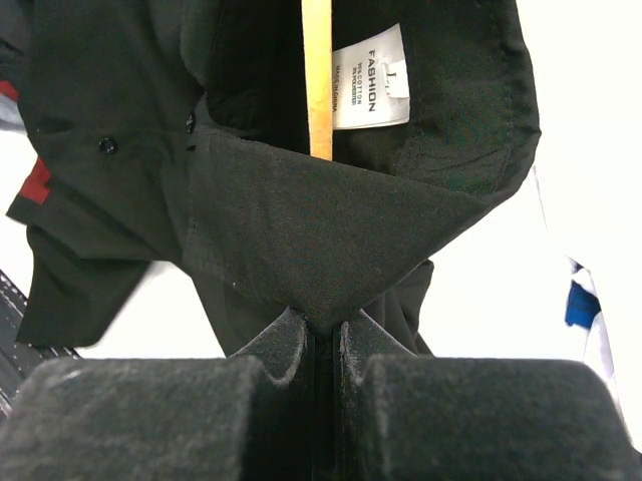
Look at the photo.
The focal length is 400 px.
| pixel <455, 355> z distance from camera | 345mm |
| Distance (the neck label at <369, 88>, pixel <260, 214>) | 61mm |
